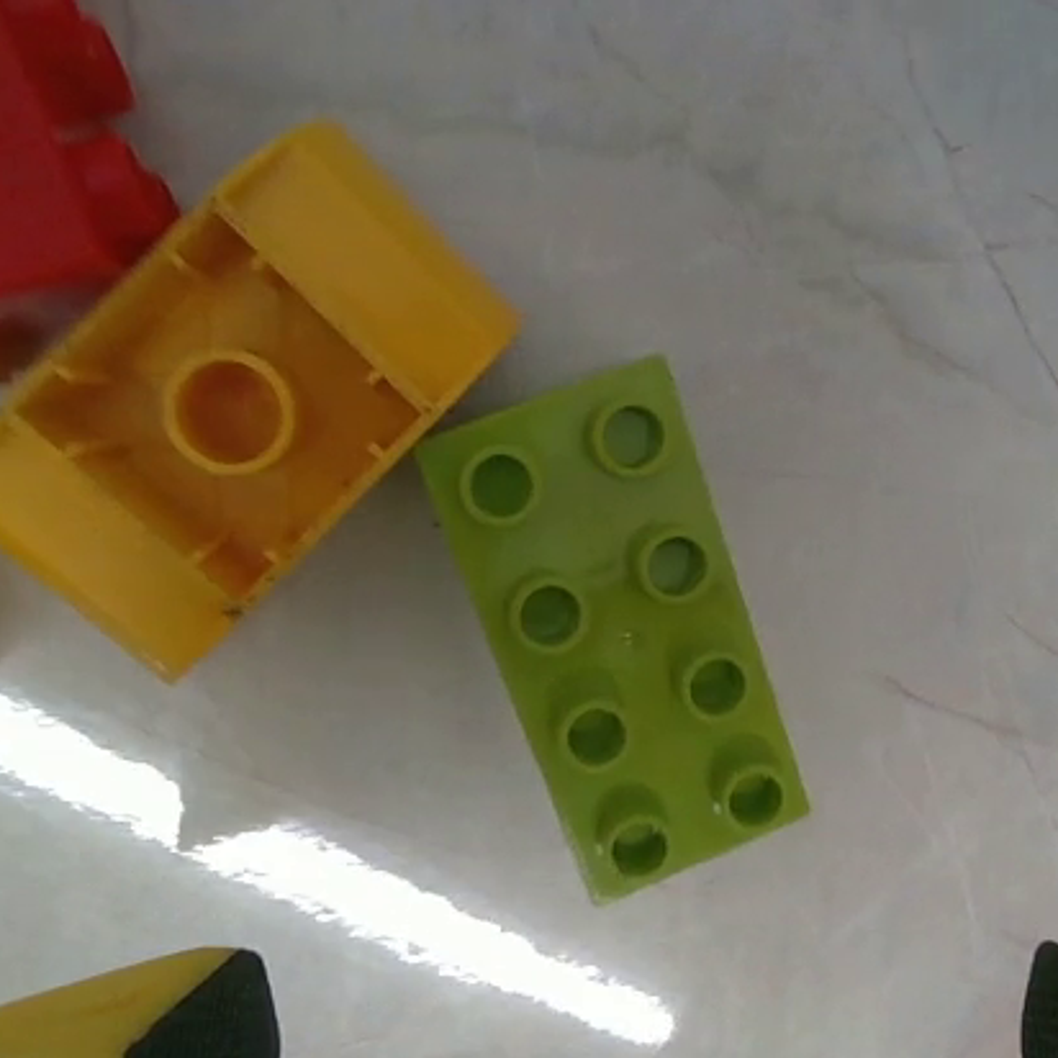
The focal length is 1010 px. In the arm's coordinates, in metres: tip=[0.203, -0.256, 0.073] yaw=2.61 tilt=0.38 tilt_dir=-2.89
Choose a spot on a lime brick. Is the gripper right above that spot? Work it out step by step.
Lime brick: at (617, 630)
Going straight down, the gripper lands at: (569, 851)
Offset right in the picture ≈ 0.007 m
Offset up in the picture ≈ 0.027 m
Picture right, in the arm's axes = (cos(yaw), sin(yaw)) = (cos(2.61), sin(2.61)) = (-0.862, 0.507)
Picture up, in the arm's axes = (-sin(yaw), cos(yaw)) = (-0.507, -0.862)
Move = offset right · picture right + offset up · picture up = 0.007 · (-0.862, 0.507) + 0.027 · (-0.507, -0.862) = (-0.020, -0.020) m
Goal = tip + move = (0.203, -0.256) + (-0.020, -0.020) = (0.183, -0.276) m
Distance to move = √((-0.020)² + (-0.020)²) = 0.028 m
Lined up (within 0.02 m)? 0.028 ≥ 0.02, so no
